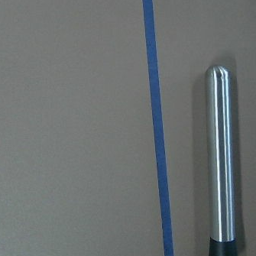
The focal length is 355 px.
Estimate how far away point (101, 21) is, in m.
0.35
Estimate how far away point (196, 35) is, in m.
0.36
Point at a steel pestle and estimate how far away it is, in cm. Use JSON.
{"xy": [221, 155], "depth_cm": 36.1}
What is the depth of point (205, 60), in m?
0.36
